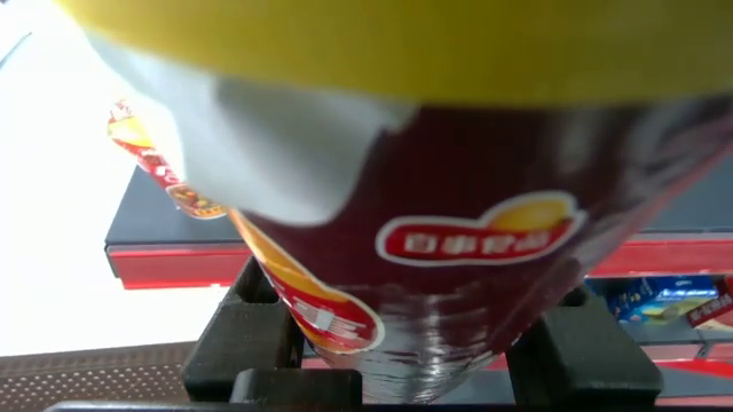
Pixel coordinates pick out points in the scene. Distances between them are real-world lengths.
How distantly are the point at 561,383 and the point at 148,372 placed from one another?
14.97 inches

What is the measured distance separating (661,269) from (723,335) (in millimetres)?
526

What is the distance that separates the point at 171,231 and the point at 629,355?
14.33 inches

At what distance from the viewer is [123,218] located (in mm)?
360

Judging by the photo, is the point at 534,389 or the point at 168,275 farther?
the point at 168,275

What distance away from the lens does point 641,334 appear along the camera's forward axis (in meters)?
0.670

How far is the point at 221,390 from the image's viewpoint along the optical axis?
7.0cm

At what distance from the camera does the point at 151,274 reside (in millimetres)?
350

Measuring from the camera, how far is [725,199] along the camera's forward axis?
0.365 meters

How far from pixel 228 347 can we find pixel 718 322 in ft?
2.901

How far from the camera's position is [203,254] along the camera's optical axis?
1.125 ft

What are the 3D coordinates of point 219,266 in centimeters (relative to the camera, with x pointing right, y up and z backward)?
(-13.6, -5.1, -34.8)

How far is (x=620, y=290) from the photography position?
675 millimetres

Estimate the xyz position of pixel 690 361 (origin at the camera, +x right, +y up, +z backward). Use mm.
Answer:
(620, -287, -707)

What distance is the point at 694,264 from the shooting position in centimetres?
34.5

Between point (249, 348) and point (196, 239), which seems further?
point (196, 239)

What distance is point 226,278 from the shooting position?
354 mm

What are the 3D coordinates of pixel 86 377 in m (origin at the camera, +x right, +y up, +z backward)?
(-0.256, -0.153, -0.339)

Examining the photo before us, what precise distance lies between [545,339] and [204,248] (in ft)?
1.063
